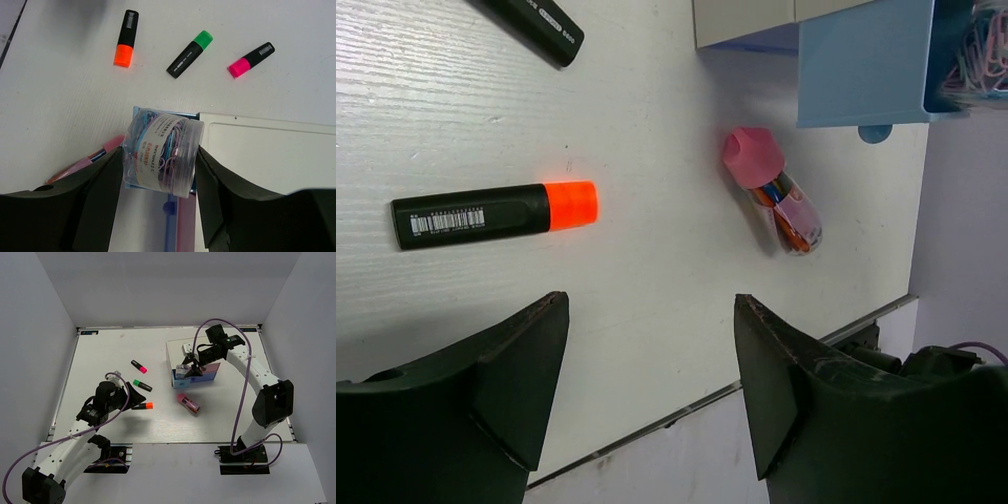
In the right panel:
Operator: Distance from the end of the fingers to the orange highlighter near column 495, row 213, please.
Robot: 10.9 centimeters
